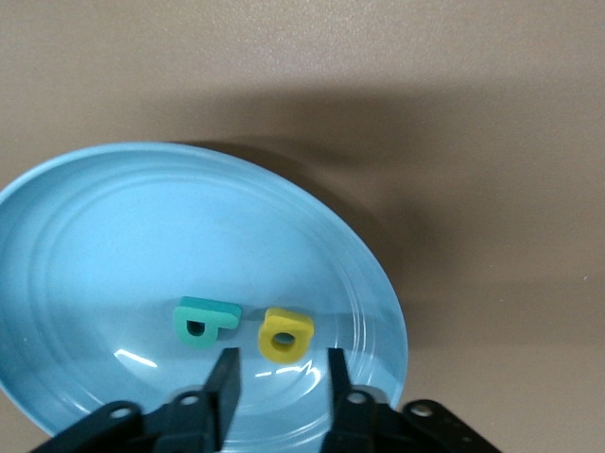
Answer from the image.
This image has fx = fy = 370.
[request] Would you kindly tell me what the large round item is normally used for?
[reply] Serving or holding food
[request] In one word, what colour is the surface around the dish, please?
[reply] Beige
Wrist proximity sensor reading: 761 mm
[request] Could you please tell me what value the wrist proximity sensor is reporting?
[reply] 761 mm
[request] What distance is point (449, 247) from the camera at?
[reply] 16.4 cm
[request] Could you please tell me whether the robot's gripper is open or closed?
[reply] The gripper is open, with a gap between its two fingers.
